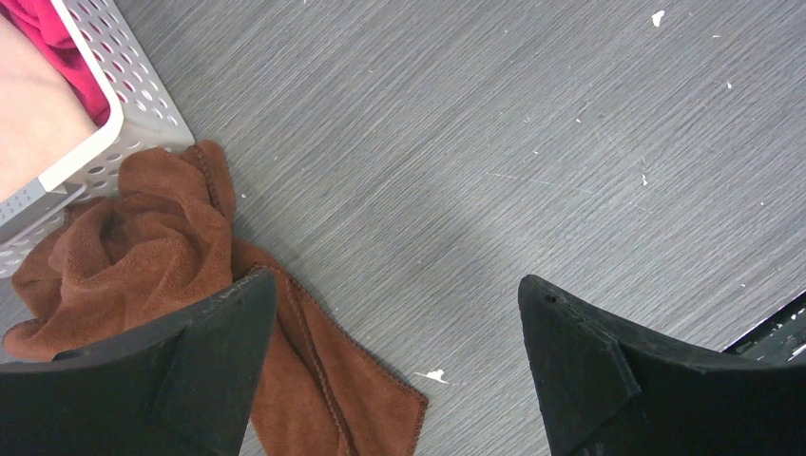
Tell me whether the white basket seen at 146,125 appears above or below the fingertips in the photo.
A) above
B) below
A
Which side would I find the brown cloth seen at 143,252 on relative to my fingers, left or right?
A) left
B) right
A
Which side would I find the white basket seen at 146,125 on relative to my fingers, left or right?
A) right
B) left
B
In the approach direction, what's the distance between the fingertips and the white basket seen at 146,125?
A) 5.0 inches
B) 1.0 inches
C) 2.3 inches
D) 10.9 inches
A
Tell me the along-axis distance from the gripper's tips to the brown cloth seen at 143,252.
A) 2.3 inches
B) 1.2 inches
A
